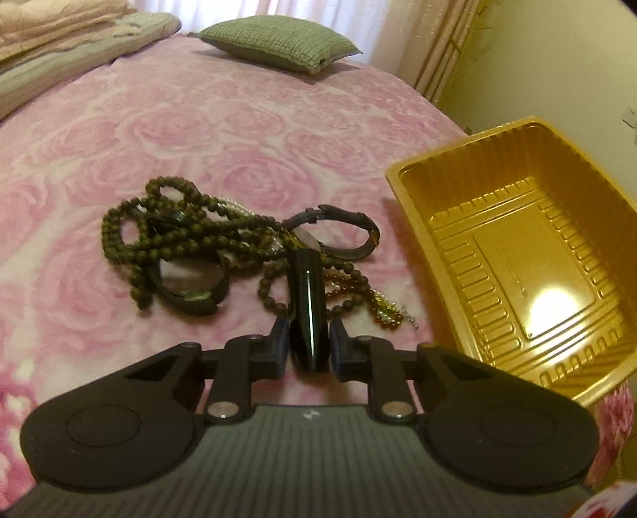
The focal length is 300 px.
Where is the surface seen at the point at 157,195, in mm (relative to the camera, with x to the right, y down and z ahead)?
(-127, -46, 218)

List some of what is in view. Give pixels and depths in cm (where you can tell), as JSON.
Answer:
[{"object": "black wristwatch", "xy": [346, 235], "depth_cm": 25.2}, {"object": "long dark bead necklace", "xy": [166, 235]}, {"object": "green pillow", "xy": [279, 40], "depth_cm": 64.5}, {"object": "dark glossy bangle", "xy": [305, 279]}, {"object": "small amber bead strand", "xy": [382, 310]}]

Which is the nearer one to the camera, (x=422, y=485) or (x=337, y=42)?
(x=422, y=485)

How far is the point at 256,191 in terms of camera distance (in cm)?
26.5

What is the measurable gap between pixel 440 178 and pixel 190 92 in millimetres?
428

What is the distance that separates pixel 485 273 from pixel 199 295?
0.784ft

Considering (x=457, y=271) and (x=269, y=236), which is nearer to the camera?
(x=269, y=236)

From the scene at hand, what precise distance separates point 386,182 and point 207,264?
241 mm

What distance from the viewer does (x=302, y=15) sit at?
4.328ft

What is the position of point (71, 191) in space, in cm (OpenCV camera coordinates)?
(-21.6, -5.5, 19.9)

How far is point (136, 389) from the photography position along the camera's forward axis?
0.060 metres

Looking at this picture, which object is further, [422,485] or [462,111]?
[462,111]

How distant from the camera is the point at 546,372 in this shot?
0.539ft

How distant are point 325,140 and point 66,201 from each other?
32.8 cm

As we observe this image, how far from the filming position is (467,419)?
0.169 ft

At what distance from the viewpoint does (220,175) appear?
0.269 m

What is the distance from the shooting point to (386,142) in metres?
0.456

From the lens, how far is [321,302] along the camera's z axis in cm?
15.5
